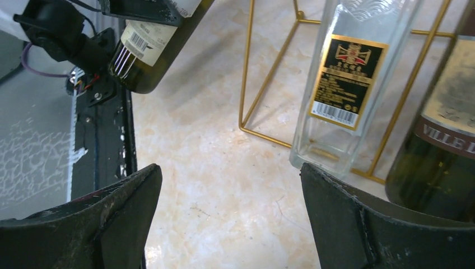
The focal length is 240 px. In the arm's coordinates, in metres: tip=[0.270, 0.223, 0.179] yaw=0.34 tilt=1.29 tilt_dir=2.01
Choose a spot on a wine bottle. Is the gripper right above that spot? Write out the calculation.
Wine bottle: pixel (365, 27)
Spot straight below the gripper: (278, 204)
Offset right in the picture ≈ 0.097 m
Offset up in the picture ≈ 0.104 m
Picture right, in the arm's axes = (cos(yaw), sin(yaw)) = (cos(0.34), sin(0.34)) = (0.943, 0.333)
Picture up, in the arm's axes = (-sin(yaw), cos(yaw)) = (-0.333, 0.943)
Move = offset right × picture right + offset up × picture up = 0.097 × (0.943, 0.333) + 0.104 × (-0.333, 0.943) = (0.057, 0.130) m
New position = tip + move = (0.270, 0.223) + (0.057, 0.130) = (0.327, 0.353) m
Length of the move = √(0.057² + 0.130²) = 0.142 m
Lined up (within 0.02 m)? 0.142 ≥ 0.02, so no
